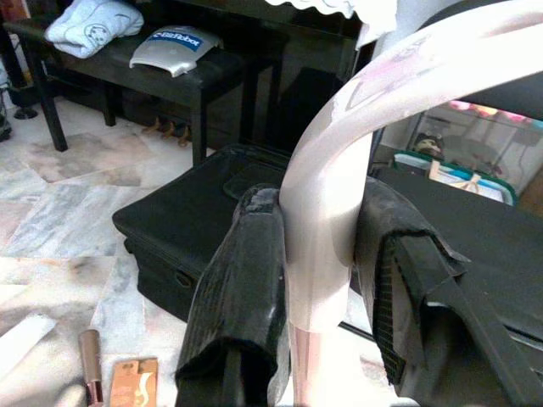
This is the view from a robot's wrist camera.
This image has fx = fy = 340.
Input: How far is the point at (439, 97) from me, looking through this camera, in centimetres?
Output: 6.1 cm.
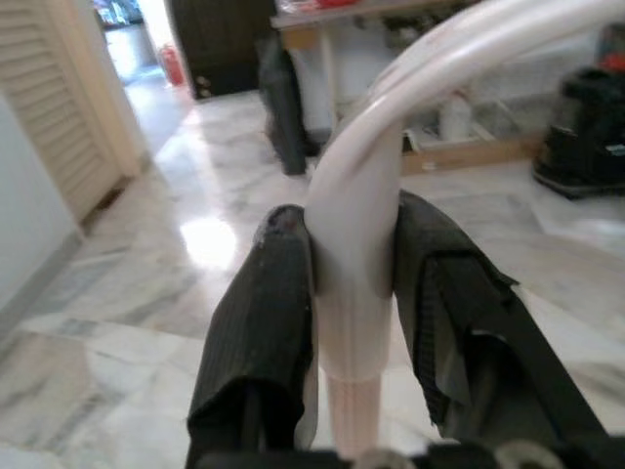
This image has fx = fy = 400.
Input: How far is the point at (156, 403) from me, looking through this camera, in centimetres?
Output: 92.0 cm.
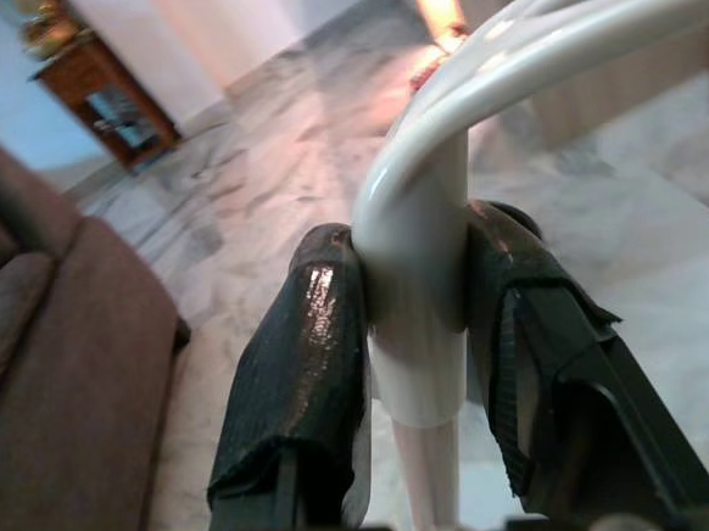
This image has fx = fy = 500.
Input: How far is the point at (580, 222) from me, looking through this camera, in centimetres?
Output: 95.1 cm.
